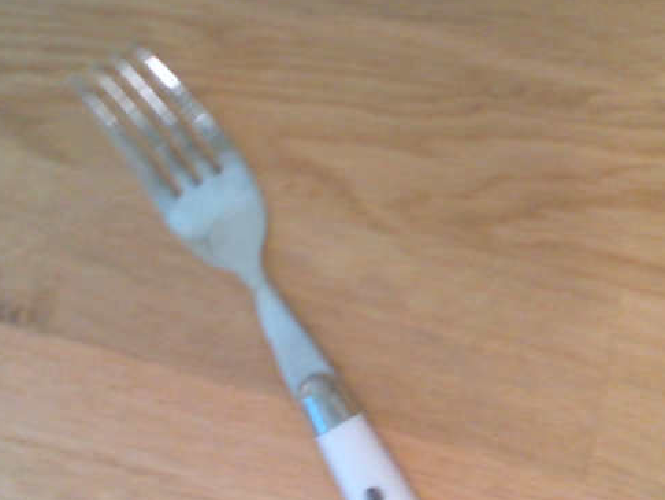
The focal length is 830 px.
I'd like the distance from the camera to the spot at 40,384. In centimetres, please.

22.6

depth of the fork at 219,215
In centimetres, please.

21.9

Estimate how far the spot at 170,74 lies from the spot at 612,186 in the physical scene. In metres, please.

0.120

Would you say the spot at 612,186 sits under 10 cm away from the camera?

No

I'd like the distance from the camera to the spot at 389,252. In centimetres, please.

21.3

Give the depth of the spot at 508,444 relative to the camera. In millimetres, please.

204

